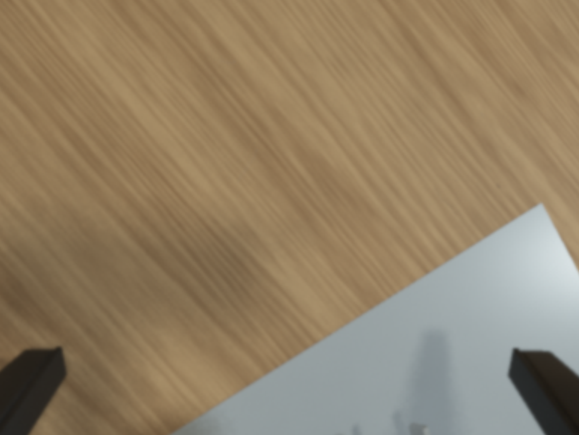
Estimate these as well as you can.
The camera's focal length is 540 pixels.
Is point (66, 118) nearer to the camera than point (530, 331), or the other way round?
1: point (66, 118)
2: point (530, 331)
1
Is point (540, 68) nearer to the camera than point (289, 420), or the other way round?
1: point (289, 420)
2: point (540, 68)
1
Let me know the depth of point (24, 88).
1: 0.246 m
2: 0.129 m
2
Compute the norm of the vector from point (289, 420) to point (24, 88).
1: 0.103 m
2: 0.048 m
1
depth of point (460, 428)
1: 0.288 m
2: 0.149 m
2
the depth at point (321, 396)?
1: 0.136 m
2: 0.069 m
1
